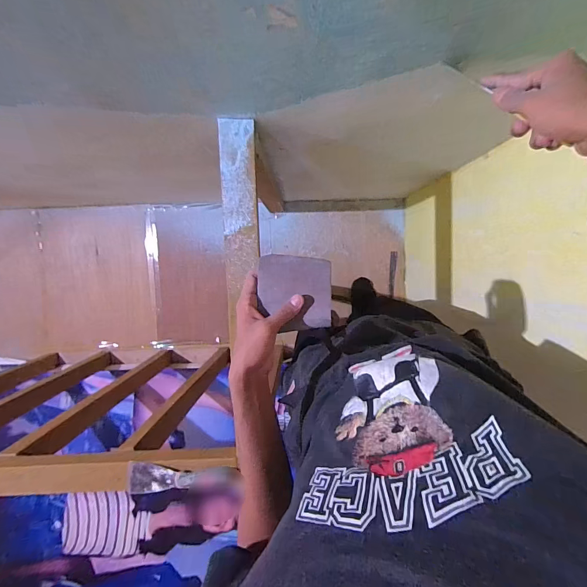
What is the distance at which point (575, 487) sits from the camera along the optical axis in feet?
0.667

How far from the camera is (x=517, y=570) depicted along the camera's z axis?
17.2 centimetres

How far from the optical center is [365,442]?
1.076ft

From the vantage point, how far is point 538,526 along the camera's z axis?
0.189 metres

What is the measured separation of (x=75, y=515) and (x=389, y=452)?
2.133 m

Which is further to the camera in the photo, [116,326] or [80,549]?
[80,549]

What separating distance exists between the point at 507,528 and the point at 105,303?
174.3 centimetres

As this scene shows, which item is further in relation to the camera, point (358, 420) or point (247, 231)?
point (247, 231)

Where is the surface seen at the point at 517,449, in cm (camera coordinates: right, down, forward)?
(16.2, 11.3, 24.7)

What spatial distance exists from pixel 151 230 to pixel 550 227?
1.436 m

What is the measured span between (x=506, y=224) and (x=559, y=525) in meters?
0.702

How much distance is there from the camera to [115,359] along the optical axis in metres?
1.606

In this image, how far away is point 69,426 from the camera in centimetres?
89.0

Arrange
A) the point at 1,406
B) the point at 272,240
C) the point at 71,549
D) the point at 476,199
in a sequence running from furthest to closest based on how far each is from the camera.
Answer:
1. the point at 71,549
2. the point at 272,240
3. the point at 1,406
4. the point at 476,199

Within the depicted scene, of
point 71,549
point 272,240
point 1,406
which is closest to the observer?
point 1,406

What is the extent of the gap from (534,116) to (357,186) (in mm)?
1105

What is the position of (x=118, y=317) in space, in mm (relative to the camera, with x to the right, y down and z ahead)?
(-838, 116, 1634)

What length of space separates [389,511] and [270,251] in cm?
134.0

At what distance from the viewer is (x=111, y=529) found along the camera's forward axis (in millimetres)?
1775

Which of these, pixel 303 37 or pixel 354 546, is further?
pixel 303 37

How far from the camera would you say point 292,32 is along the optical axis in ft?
1.231

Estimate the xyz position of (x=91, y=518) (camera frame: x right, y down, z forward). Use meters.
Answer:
(-1.046, 1.167, 1.768)

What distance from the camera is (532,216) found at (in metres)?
0.668
